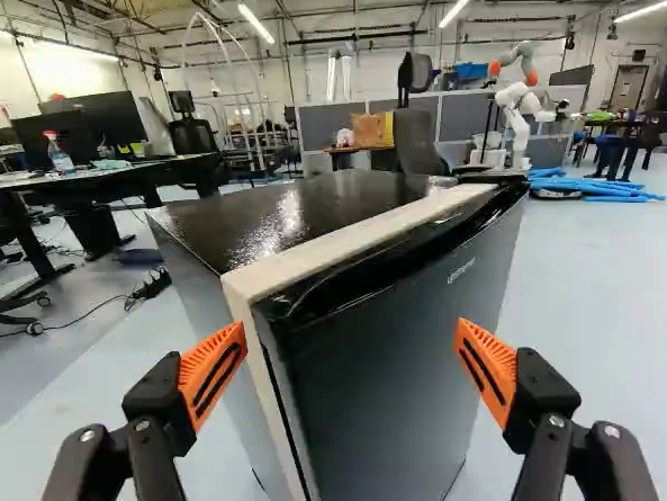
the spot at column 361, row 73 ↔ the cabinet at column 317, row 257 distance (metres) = 7.81
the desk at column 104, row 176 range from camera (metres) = 1.40
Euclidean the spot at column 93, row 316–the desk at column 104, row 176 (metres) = 0.84
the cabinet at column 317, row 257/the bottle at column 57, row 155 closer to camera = cabinet
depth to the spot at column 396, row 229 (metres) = 0.26
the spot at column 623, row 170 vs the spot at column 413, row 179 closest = spot at column 413, row 179
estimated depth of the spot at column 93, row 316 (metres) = 1.63
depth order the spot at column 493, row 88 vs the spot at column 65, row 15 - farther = spot at column 65, row 15
